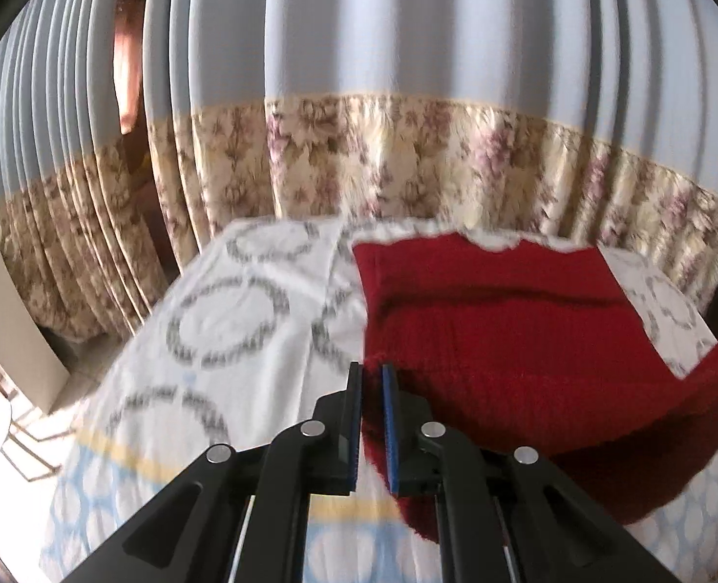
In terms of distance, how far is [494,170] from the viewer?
1.858ft

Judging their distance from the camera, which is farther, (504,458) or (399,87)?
(399,87)

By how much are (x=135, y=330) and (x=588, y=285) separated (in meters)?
1.48

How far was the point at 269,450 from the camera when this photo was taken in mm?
65

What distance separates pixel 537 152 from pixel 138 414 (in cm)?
91.6

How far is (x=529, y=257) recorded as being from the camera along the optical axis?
0.40 m

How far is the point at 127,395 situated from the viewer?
0.803ft

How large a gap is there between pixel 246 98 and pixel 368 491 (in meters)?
0.79

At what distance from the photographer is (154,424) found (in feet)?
0.73

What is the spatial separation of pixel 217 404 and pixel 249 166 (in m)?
0.66

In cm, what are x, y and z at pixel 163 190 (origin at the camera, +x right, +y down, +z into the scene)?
(-53.4, -27.6, 66.5)

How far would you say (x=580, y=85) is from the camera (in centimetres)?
40.3

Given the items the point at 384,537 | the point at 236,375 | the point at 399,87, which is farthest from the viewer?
the point at 399,87

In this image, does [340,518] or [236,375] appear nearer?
[340,518]

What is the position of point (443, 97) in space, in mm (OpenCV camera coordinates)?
(186, -439, 558)

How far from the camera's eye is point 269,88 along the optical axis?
0.54 meters

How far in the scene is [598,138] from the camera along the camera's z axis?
0.48 m

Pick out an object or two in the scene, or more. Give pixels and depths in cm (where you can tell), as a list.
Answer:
- white sheet [252, 297]: 38.4 cm
- dark red knitted garment [506, 336]: 29.9 cm
- pale board [12, 316]
